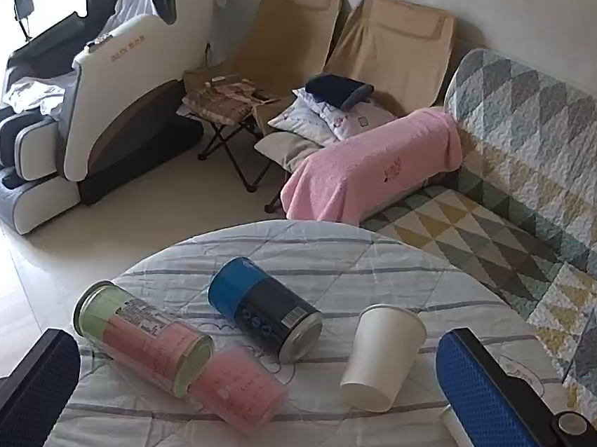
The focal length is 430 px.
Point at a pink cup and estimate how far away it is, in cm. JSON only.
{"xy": [235, 387], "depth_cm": 34.2}
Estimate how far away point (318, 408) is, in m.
0.378
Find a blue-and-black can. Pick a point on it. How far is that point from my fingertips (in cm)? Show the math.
Where the fingertips would meet: at (253, 319), depth ≈ 13.1 cm
Blue-and-black can: at (247, 295), depth ≈ 42.7 cm
Ahead = object depth - fingertip depth = 42.7 - 13.1 = 29.6 cm
Right of the fingertips ≈ -0.7 cm
Down from the fingertips ≈ 5.3 cm
Distance = √(ahead² + right² + down²) = √(29.6² + (-0.7)² + 5.3²) = 30.1 cm
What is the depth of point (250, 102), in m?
1.808
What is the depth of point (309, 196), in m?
1.115
